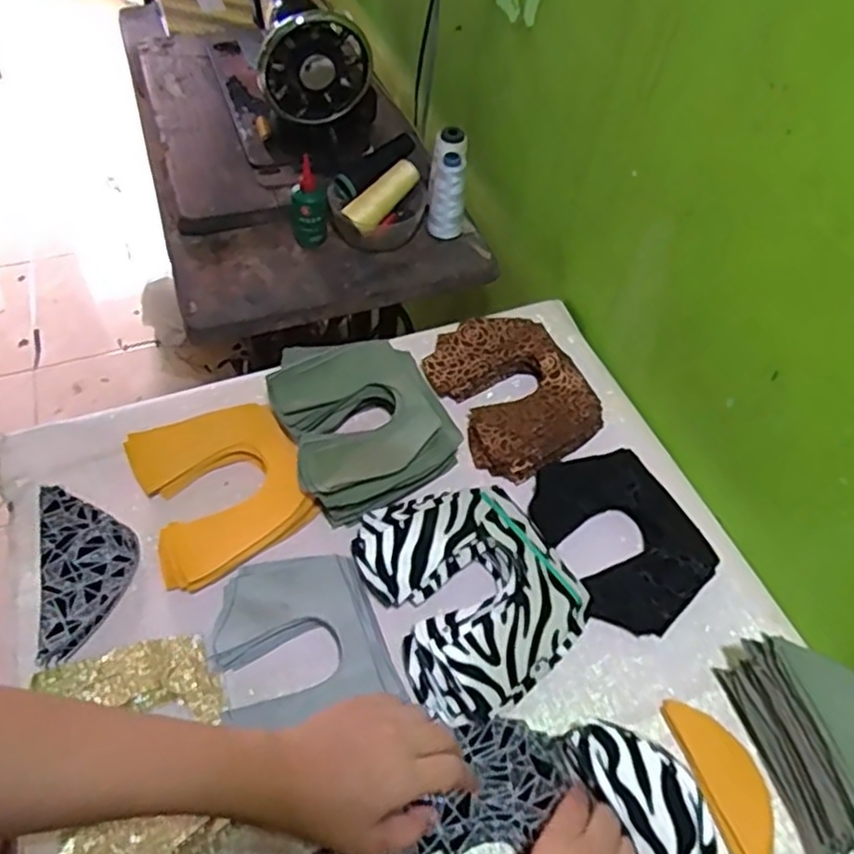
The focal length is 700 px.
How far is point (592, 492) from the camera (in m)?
0.593
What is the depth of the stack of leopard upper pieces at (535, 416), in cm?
72.2
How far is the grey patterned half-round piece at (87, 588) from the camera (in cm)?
57.9
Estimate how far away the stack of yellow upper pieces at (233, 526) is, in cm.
63.2
